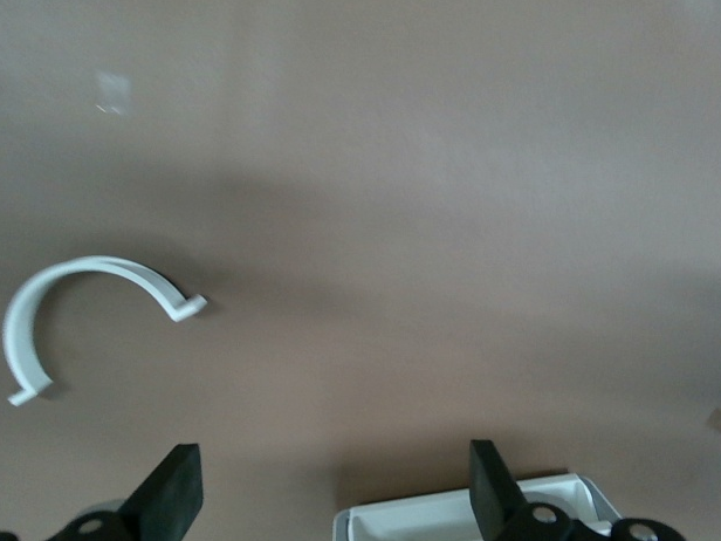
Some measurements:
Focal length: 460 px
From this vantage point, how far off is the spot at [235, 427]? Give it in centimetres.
46.1 centimetres.

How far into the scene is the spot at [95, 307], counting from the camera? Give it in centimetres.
42.6 centimetres.

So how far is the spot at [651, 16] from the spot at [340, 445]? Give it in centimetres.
49.8 centimetres.

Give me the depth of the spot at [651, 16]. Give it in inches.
15.6 inches.

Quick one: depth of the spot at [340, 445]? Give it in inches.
18.6 inches.

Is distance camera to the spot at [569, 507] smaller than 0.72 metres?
Yes.

